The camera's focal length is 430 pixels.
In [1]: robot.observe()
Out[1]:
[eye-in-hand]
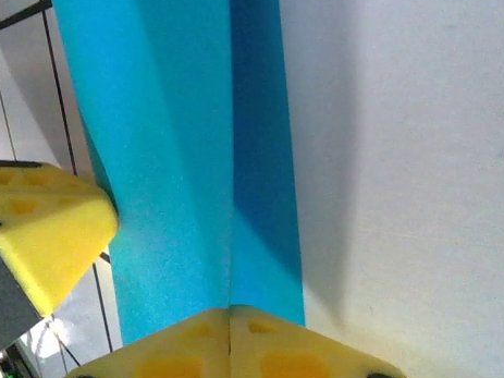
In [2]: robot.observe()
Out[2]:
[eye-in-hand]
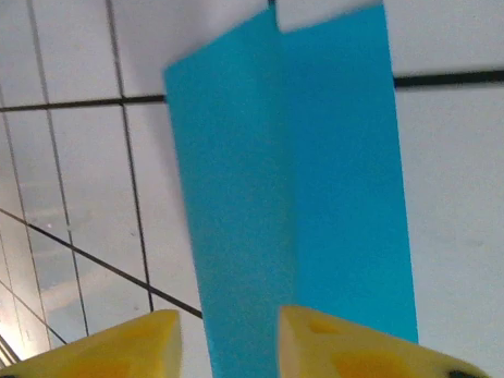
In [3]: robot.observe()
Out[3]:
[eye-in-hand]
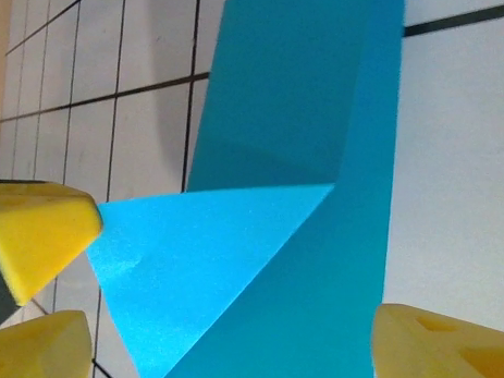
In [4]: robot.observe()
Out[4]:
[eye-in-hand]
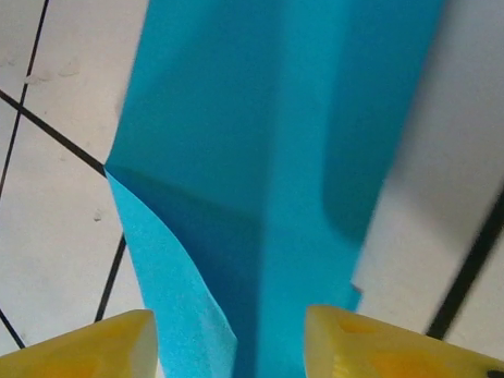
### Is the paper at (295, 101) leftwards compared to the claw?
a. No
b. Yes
a

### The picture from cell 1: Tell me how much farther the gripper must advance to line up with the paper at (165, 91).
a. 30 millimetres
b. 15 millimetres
a

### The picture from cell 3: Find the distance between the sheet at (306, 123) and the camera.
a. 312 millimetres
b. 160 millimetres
b

